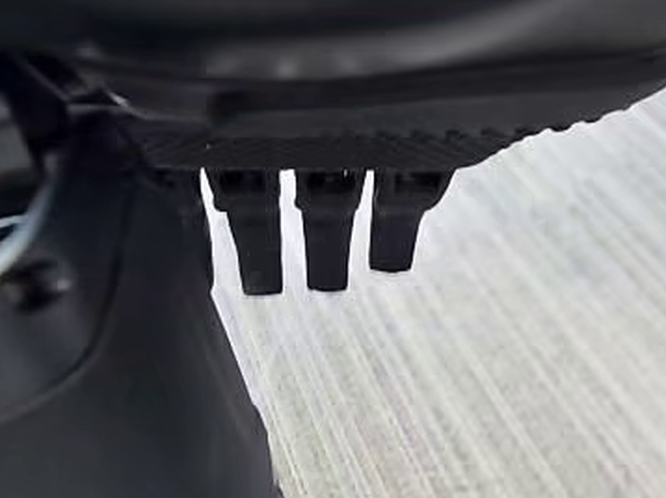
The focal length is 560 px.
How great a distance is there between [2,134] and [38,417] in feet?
0.085

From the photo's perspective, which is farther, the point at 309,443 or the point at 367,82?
the point at 309,443

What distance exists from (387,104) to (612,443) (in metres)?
0.650

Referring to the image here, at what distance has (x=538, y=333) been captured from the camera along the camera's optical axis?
0.673m

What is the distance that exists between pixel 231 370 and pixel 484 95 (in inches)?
1.84

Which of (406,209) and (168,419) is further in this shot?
(406,209)

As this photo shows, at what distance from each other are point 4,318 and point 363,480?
0.677m

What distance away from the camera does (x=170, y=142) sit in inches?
2.57

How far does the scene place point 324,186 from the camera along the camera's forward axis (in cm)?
14.7

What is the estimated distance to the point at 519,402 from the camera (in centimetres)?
64.7

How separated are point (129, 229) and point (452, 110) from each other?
3.8cm

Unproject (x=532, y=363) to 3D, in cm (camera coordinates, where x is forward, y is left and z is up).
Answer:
(66.1, -23.1, -13.1)

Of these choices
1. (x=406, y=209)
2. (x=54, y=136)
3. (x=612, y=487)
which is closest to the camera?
(x=54, y=136)

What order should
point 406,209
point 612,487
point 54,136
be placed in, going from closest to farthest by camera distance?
point 54,136 → point 406,209 → point 612,487

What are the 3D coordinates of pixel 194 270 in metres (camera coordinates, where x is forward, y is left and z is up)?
(0.065, 0.016, -0.002)

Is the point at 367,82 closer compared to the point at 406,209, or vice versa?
the point at 367,82

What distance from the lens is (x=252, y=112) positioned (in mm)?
60

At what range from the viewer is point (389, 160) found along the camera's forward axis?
85 millimetres

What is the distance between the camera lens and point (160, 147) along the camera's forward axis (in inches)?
2.60

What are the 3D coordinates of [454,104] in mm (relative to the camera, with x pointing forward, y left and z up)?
(63, -14, 16)

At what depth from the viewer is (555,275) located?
698 mm

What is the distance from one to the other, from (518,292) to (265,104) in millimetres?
688

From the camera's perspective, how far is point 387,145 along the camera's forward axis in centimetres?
7.9
